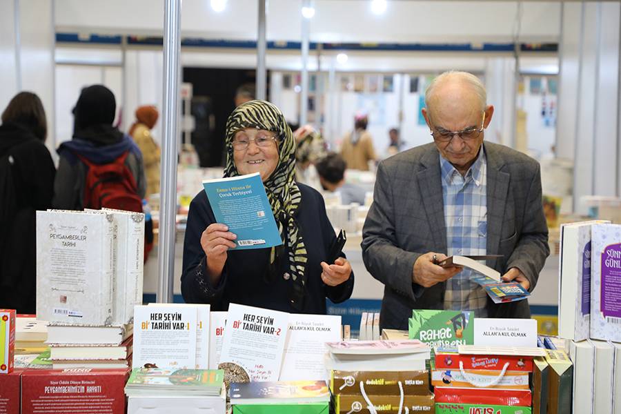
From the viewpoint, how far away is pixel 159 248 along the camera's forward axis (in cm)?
225

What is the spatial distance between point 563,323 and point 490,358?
0.27 metres

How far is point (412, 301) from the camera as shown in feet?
7.75

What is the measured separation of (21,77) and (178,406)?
17.9 feet

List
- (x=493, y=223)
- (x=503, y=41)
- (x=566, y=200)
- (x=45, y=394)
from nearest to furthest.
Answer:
(x=45, y=394)
(x=493, y=223)
(x=566, y=200)
(x=503, y=41)

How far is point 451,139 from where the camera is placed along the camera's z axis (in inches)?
86.3

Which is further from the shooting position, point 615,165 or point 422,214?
point 615,165

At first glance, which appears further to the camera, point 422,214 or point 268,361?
point 422,214

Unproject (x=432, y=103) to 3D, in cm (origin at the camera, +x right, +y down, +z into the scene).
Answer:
(38, -32, 219)

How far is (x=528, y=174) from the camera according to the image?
2.38 meters

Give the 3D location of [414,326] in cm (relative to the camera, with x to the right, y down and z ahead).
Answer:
(28, 32, 192)

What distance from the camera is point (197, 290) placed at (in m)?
2.06

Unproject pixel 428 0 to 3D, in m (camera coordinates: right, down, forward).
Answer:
(1.20, -2.11, 7.25)

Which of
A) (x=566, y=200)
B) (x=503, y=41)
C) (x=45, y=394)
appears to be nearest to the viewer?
(x=45, y=394)

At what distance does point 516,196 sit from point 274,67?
7.84 metres

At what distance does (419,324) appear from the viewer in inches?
75.5

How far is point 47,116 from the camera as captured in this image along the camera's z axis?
689 centimetres

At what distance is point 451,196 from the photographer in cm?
235

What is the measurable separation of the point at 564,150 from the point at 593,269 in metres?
6.03

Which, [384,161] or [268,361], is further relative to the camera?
[384,161]

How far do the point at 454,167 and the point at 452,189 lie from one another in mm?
73

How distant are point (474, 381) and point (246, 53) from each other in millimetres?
6467

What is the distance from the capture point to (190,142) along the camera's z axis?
43.9 feet
